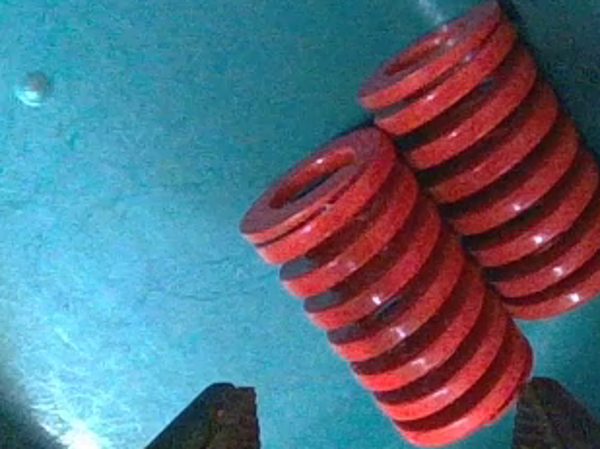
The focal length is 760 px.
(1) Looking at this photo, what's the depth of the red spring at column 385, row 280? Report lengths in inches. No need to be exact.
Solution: 5
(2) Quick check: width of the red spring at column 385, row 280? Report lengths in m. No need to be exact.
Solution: 0.03
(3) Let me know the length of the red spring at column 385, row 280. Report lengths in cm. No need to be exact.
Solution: 6
